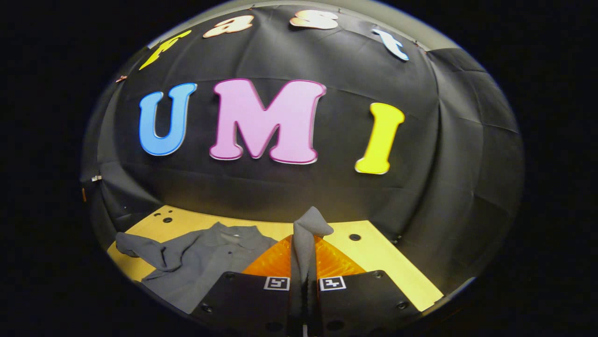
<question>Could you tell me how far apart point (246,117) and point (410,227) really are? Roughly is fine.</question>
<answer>0.92 m</answer>
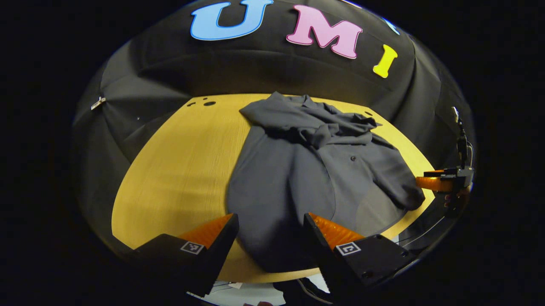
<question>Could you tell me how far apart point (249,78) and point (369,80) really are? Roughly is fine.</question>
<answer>0.66 m</answer>
